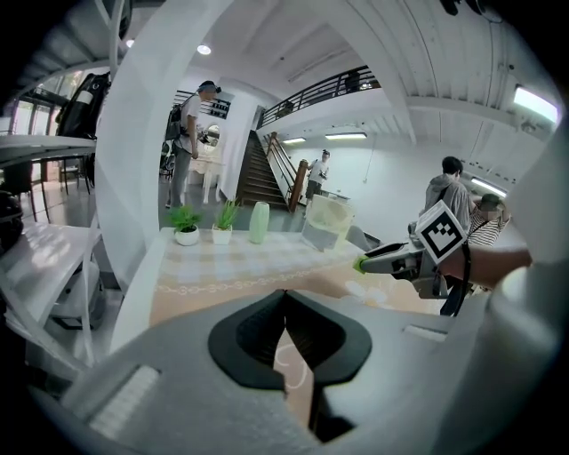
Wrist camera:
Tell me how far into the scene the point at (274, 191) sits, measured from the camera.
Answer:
3.53m.
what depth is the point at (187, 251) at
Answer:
0.28m.
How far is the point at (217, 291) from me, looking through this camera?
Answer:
0.21m.
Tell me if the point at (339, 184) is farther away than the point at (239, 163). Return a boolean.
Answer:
True
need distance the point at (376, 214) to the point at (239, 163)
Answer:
3.05m.
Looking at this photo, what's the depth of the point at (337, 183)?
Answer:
3.40m.
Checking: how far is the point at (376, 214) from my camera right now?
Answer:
2.66m.
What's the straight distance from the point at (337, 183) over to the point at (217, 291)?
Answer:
3.77m.
